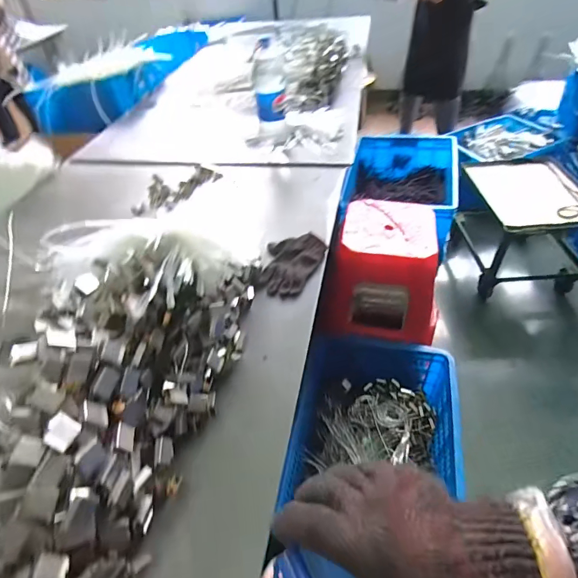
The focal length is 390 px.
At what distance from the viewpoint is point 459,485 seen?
0.90 m

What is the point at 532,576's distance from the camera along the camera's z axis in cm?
22.9

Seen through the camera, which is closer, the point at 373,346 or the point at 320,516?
the point at 320,516

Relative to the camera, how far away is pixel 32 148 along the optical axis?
1.26 metres

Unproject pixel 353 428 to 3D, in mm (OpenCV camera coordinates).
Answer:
(215, 463, 1278)

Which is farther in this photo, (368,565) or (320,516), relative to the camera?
(320,516)

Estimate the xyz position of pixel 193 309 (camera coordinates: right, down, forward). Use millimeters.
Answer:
(-167, 35, 678)

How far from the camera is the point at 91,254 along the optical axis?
2.241 ft

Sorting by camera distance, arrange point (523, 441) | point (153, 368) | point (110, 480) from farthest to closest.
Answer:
point (523, 441) > point (153, 368) > point (110, 480)

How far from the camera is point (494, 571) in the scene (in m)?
0.23

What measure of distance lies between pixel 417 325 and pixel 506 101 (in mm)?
1936

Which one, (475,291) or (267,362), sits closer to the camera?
(267,362)

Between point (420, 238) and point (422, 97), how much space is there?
165.4cm

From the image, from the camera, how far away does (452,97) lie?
7.445 ft

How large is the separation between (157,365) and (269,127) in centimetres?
86.6

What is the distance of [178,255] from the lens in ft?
2.15

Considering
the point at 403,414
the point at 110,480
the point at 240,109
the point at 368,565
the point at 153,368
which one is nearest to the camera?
the point at 368,565

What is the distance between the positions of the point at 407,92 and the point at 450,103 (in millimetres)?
261

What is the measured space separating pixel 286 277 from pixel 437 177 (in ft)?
3.63

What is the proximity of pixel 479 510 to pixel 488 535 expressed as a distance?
0.02 meters

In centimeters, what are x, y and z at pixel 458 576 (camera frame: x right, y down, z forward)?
(10.0, 16.9, 22.7)

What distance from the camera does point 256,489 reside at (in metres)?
0.60

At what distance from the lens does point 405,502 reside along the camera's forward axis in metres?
0.26
